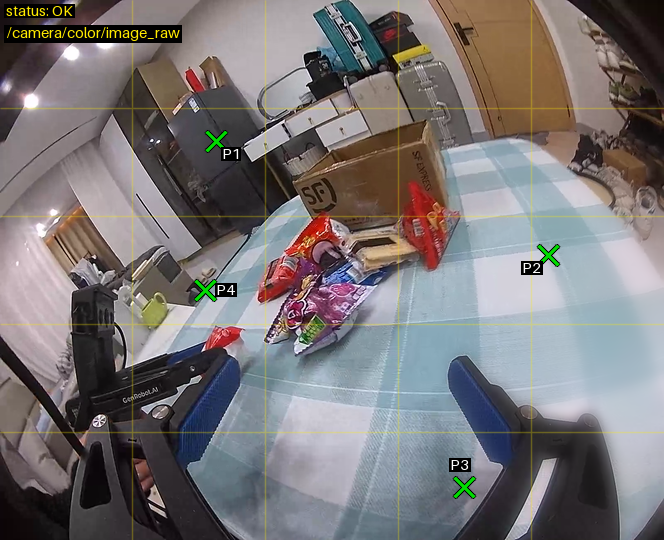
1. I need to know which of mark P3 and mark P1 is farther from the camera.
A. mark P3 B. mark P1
B.
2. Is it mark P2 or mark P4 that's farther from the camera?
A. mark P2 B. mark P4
B.
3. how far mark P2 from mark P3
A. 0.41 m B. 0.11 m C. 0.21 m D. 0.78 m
C.
